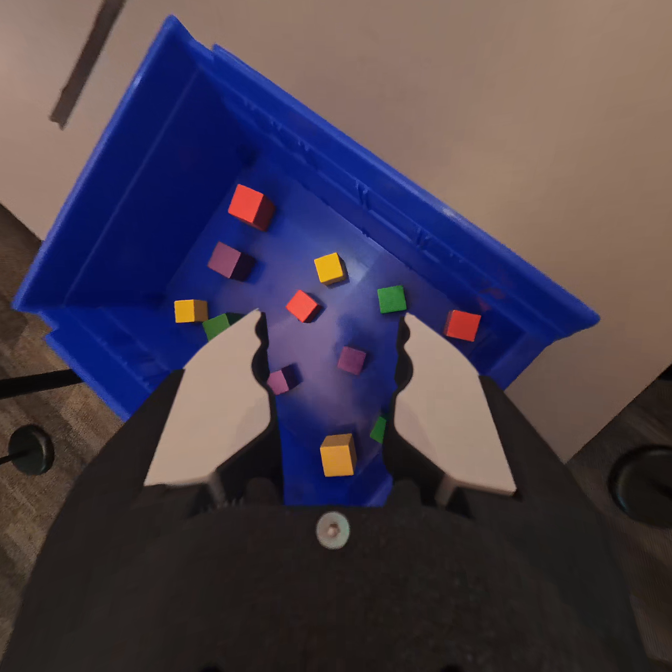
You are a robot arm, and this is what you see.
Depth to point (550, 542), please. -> 5.2 cm
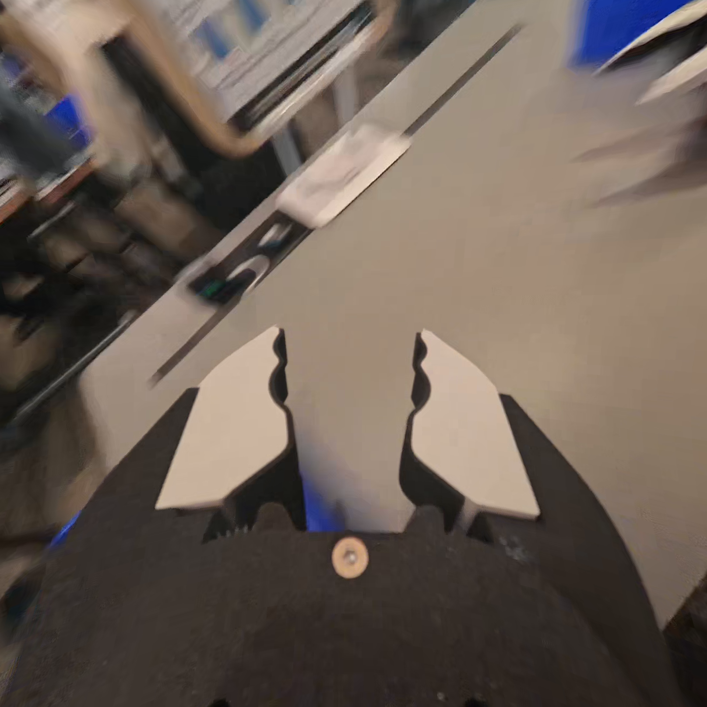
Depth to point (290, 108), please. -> 40.1 cm
